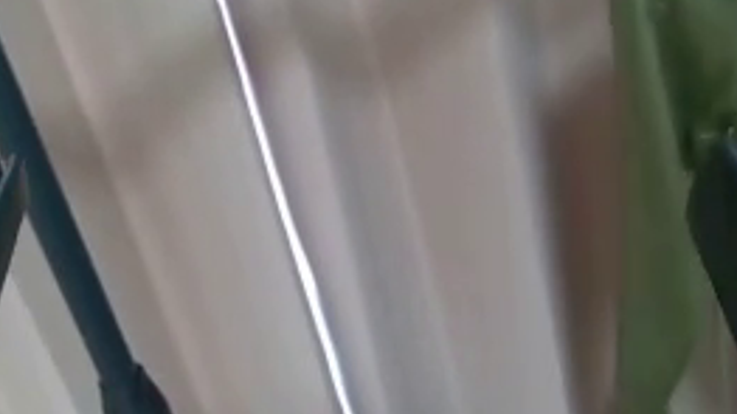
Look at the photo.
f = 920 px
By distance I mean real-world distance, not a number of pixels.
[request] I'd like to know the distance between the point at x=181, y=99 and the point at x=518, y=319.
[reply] 38.9 cm
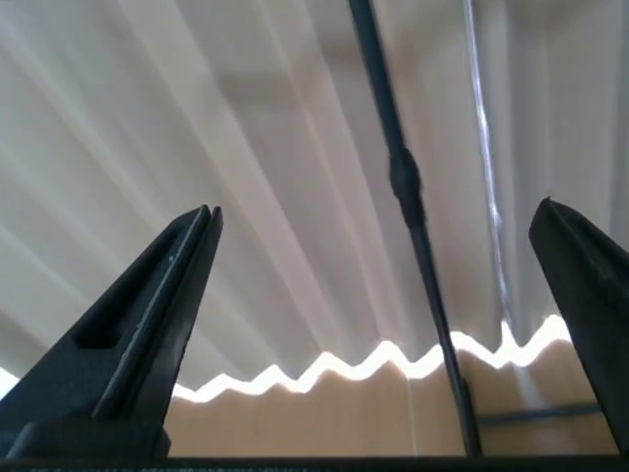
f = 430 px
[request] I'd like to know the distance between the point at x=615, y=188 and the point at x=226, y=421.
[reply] 114.5 cm
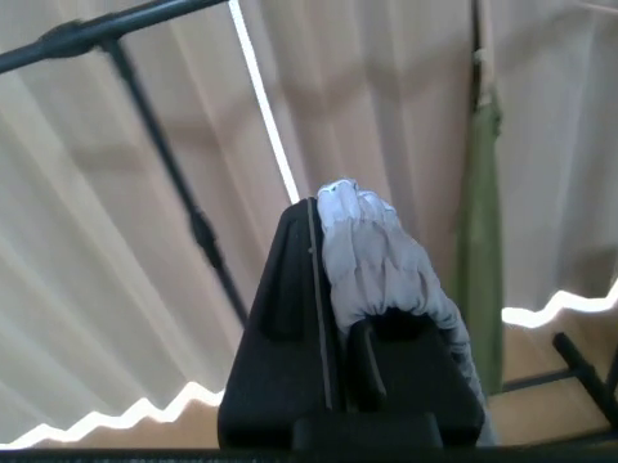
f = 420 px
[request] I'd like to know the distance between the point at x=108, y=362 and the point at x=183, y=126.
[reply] 74.7 cm
